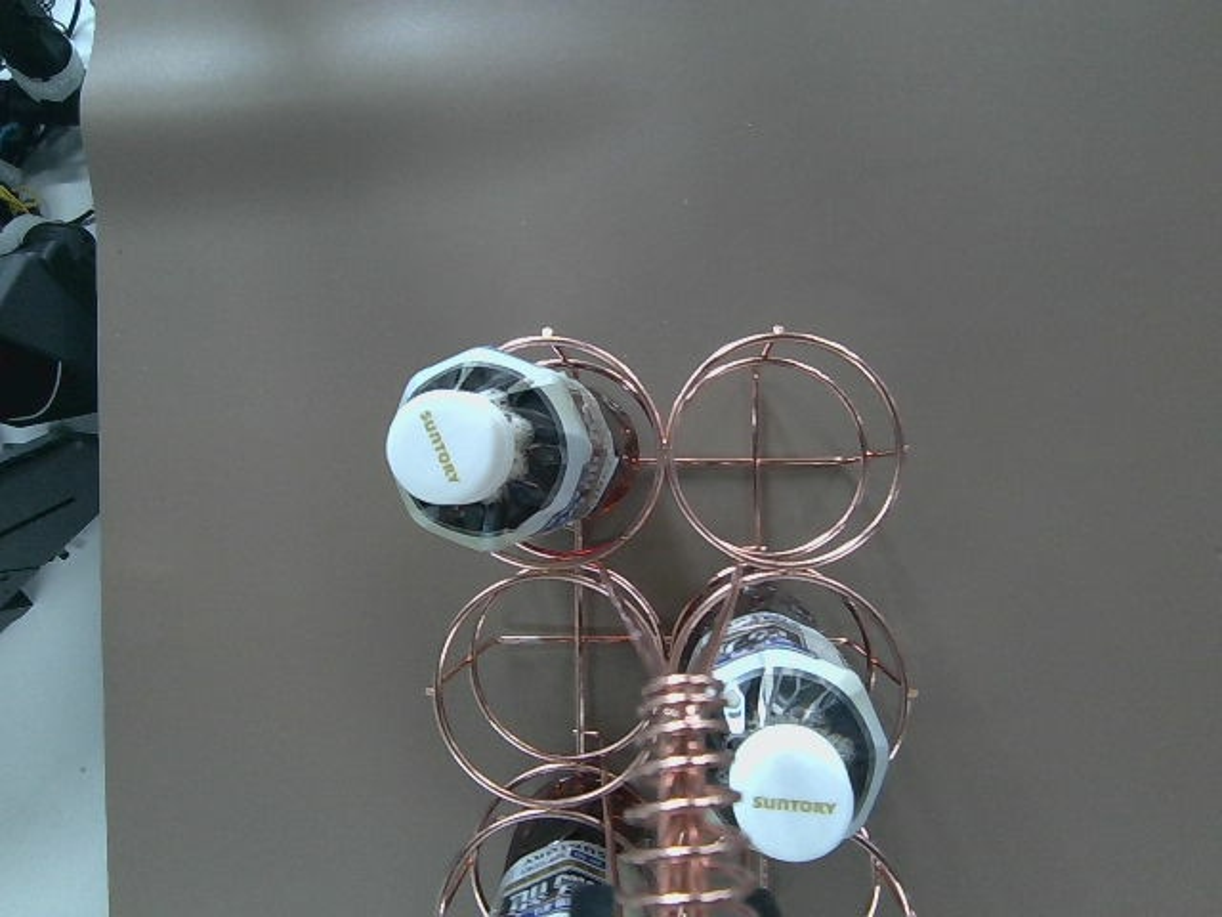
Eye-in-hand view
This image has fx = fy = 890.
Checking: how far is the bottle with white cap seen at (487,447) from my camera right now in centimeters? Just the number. 23.4
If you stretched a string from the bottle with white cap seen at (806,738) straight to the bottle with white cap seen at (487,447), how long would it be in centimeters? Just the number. 11.1
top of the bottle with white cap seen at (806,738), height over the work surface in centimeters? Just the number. 21.3
